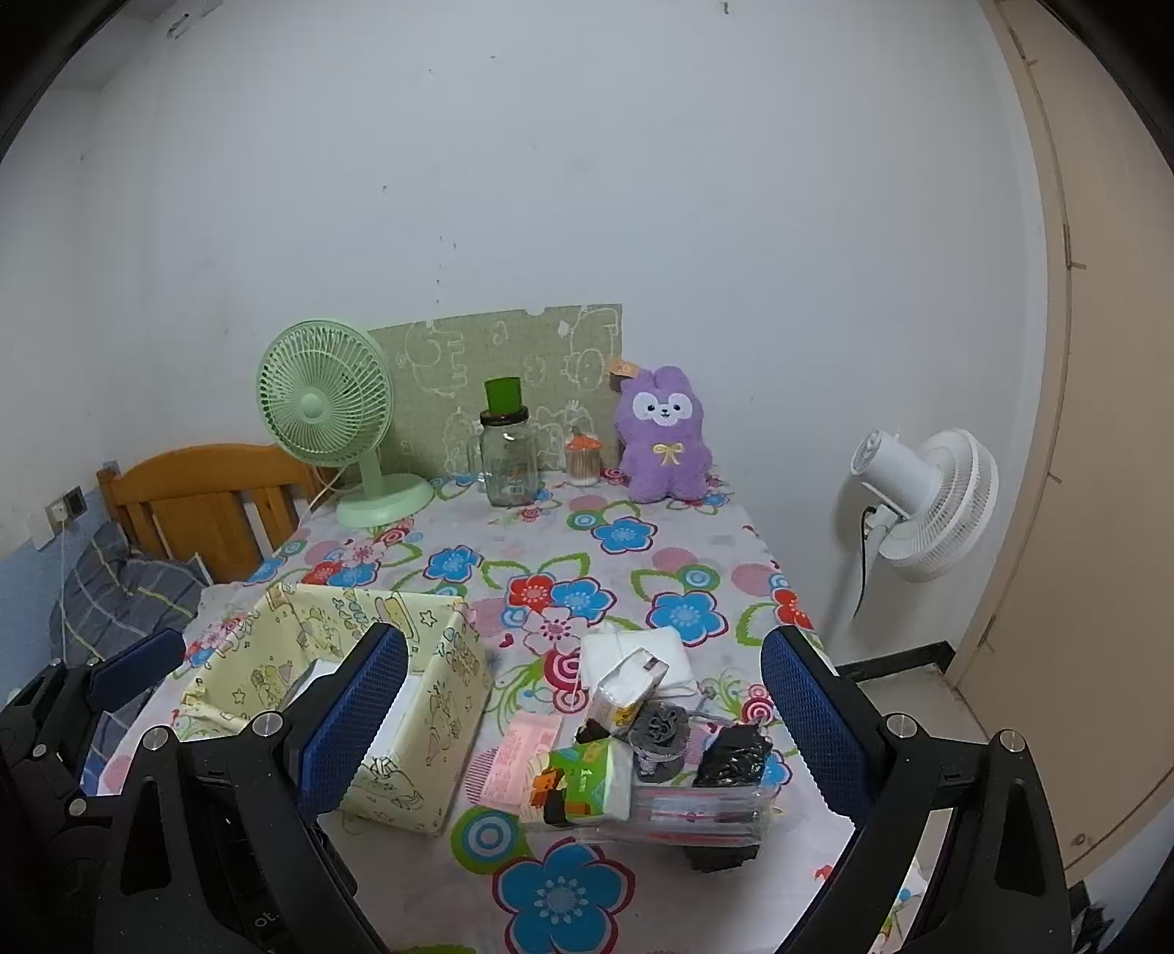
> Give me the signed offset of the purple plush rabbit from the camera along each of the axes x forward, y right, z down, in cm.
(63.9, 11.9, -6.3)
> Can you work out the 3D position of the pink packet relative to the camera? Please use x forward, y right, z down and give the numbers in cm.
(30.7, -3.8, 17.3)
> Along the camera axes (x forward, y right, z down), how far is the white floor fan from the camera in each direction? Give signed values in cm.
(58.8, 58.9, -1.8)
